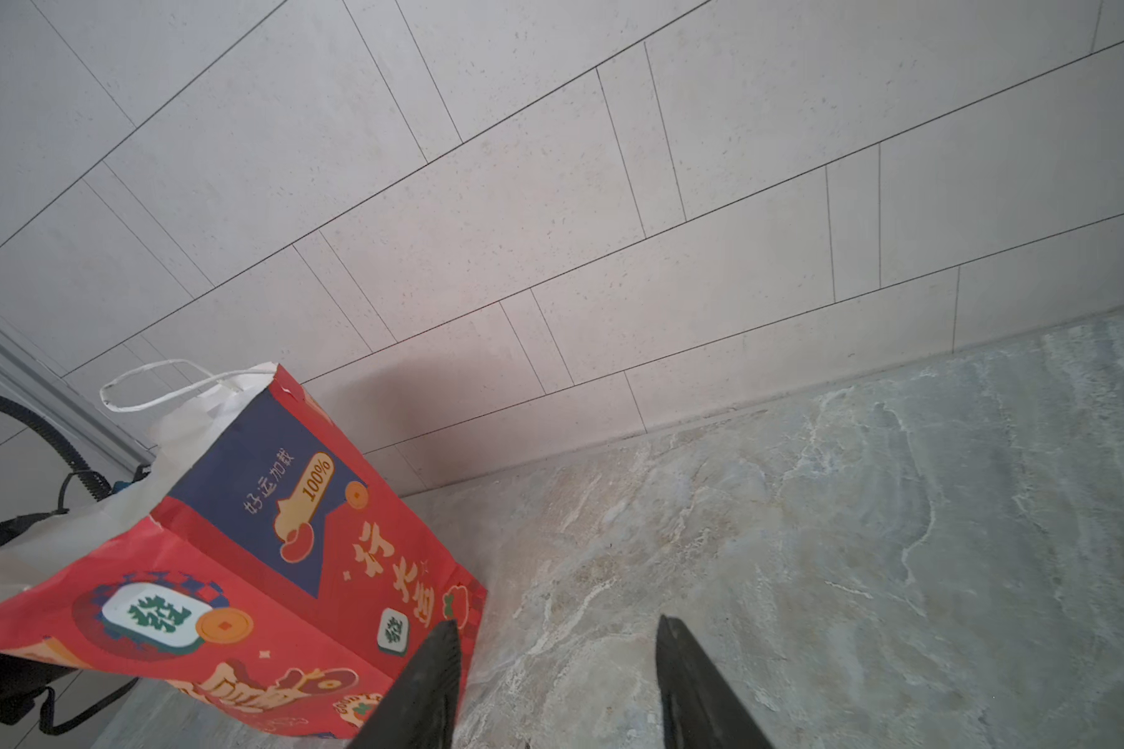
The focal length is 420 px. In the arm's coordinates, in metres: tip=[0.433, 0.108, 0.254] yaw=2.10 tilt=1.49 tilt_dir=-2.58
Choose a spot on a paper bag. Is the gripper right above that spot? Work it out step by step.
Paper bag: at (238, 584)
Spot straight below the gripper: below the picture
Gap right in the picture ~ -0.193 m
Gap up in the picture ~ 0.091 m
Picture right, in the arm's axes = (cos(yaw), sin(yaw)) = (cos(2.10), sin(2.10)) = (-0.505, 0.863)
Picture up, in the arm's axes = (-sin(yaw), cos(yaw)) = (-0.863, -0.505)
Move = gap right * picture right + gap up * picture up = -0.193 * (-0.505, 0.863) + 0.091 * (-0.863, -0.505) = (0.019, -0.213) m
New position = tip + move = (0.433, 0.108) + (0.019, -0.213) = (0.452, -0.105) m
Length of the move = sqrt(0.019**2 + (-0.213)**2) = 0.214 m
Lined up (within 0.02 m)? 0.214 >= 0.02, so no
